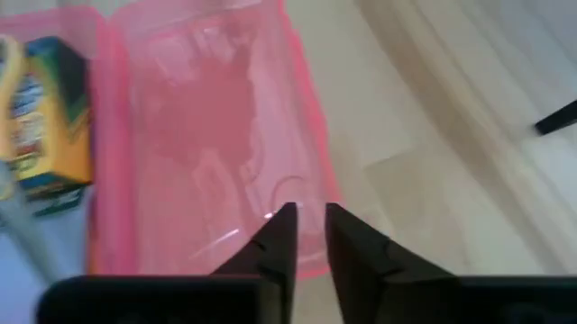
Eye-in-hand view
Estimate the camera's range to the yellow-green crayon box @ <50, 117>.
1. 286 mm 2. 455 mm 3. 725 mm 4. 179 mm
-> 4.
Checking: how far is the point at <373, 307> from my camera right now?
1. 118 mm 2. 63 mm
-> 2.
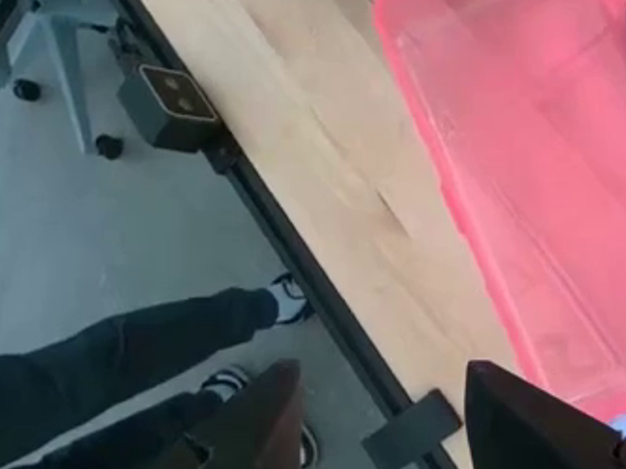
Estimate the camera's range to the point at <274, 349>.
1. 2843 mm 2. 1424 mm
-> 2.
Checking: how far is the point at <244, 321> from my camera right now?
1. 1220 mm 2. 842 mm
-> 1.
